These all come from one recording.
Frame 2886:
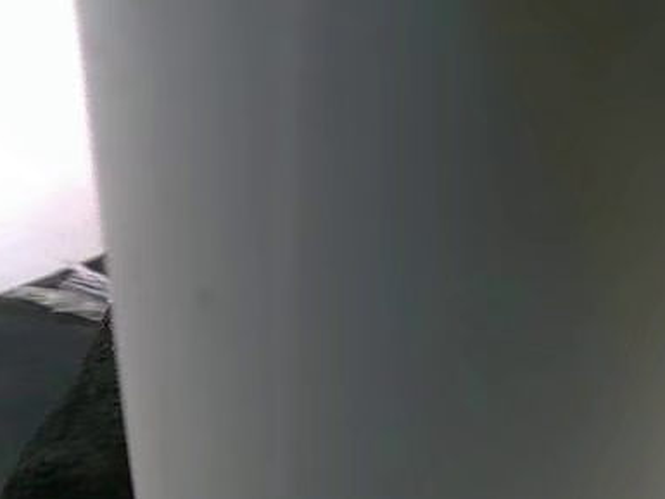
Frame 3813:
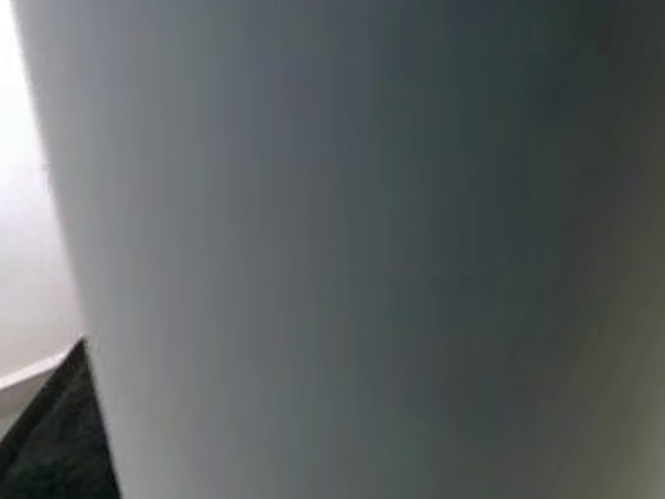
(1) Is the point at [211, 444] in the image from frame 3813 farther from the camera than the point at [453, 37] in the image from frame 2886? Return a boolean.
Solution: true
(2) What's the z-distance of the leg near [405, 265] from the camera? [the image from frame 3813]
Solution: around 2.0 inches
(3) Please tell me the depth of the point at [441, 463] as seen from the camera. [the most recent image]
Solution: around 2.3 inches
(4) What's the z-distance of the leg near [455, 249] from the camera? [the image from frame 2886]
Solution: around 1.8 inches
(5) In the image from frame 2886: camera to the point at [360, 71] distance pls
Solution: around 1.6 inches
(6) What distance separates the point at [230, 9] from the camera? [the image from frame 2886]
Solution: around 1.6 inches
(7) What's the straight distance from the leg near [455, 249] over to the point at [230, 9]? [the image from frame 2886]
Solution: around 0.8 inches
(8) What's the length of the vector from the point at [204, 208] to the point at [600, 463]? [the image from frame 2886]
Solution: around 1.4 inches
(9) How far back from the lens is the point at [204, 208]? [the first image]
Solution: around 1.8 inches
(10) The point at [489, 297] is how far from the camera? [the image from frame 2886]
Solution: around 1.8 inches
